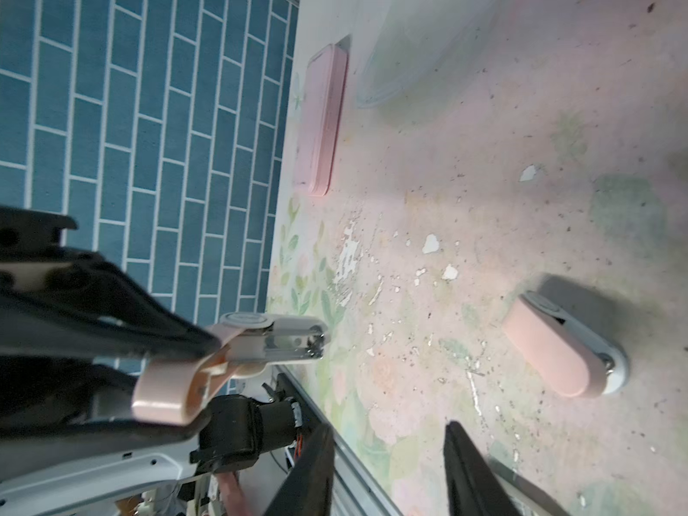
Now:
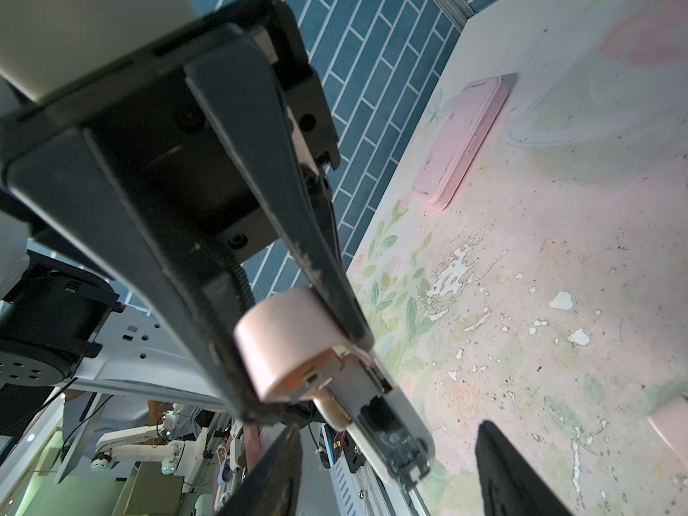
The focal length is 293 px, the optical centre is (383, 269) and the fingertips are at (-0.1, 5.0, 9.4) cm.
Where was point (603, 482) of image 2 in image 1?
[495, 397]
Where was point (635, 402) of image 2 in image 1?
[500, 314]
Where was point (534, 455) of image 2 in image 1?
[443, 397]
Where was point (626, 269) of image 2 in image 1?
[467, 193]
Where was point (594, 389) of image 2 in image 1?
[470, 316]
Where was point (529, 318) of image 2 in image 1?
[412, 271]
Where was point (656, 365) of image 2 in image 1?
[506, 274]
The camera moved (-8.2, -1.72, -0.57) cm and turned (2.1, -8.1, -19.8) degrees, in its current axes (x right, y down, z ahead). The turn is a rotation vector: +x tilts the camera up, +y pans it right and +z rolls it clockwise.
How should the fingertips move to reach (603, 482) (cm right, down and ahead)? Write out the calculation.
Match in image 1: (495, 397)
Lens distortion: small
Corrected for the turn = (495, 397) rotated by (-2.1, 8.1, 19.8) degrees = (490, 458)
Parallax in x = 490 - 603 = -113 px
Pixels from centre = 490 - 383 = 107 px
Depth = (focal length * move right - pixels from centre * move ahead) / parallax = (293 * (-8.2) - 107 * (-0.57)) / (-113) = (-2402.6 - (-60.99)) / (-113) = -2341.61 / (-113) = 20.7 cm
Right of the camera ≈ 15.6 cm
Down from the camera ≈ 14.1 cm
From the fingertips = (right, down, depth) - fingertips = (15.6, 14.1, 20.7) - (-0.1, 5.0, 9.4) = (15.7, 9.1, 11.3) cm
Would the fingertips close on that exact spot? no
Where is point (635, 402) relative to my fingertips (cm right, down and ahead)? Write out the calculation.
Match in image 1: (500, 314)
Lens distortion: small
Corrected for the turn = (500, 314) rotated by (-2.1, 8.1, 19.8) degrees = (525, 376)
Parallax in x = 525 - 635 = -110 px
Pixels from centre = 525 - 383 = 142 px
Depth = (focal length * move right - pixels from centre * move ahead) / parallax = (293 * (-8.2) - 142 * (-0.57)) / (-110) = (-2402.6 - (-80.94)) / (-110) = -2321.66 / (-110) = 21.1 cm
Right of the camera ≈ 18.2 cm
Down from the camera ≈ 8.9 cm
From the fingertips = (right, down, depth) - fingertips = (18.2, 8.9, 21.1) - (-0.1, 5.0, 9.4) = (18.3, 3.9, 11.7) cm
Would the fingertips close on that exact spot? no
